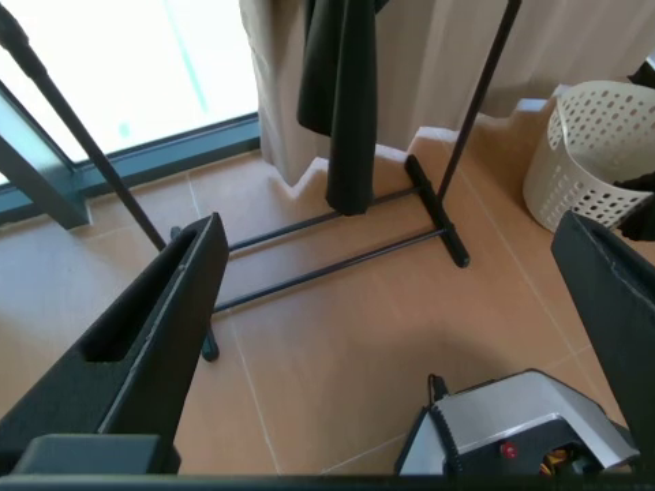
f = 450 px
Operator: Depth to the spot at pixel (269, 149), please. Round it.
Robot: 1.3 m
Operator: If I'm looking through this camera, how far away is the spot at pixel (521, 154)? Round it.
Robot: 1.5 m
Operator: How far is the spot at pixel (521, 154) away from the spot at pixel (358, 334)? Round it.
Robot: 0.8 m
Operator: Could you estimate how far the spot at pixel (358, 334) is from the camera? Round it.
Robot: 1.2 m
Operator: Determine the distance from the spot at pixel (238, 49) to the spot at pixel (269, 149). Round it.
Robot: 0.3 m
